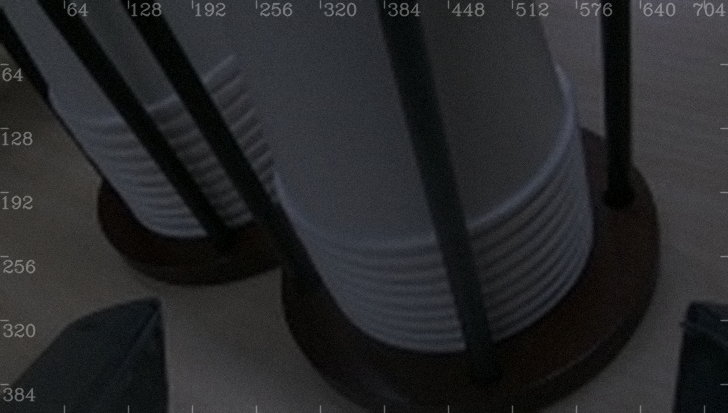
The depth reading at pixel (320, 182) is 18 centimetres.
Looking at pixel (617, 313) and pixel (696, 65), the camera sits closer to pixel (617, 313).
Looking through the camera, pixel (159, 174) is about 25 centimetres away.
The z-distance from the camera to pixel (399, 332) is 21 centimetres.
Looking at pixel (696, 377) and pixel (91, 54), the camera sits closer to pixel (696, 377).
